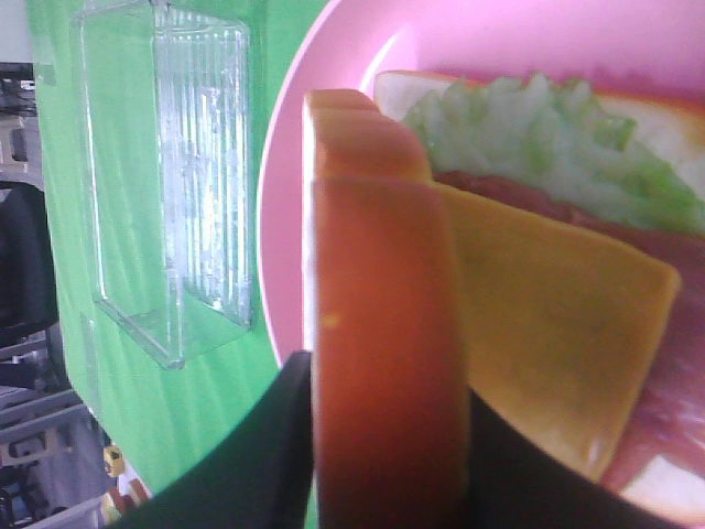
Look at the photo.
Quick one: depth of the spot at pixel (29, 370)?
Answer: 379.5 cm
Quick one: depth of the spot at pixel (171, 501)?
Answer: 6.8 cm
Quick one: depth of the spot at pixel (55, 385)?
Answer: 386.2 cm
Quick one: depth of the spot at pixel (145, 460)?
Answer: 49.7 cm
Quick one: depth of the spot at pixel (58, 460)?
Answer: 406.4 cm
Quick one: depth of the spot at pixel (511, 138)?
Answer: 14.9 cm
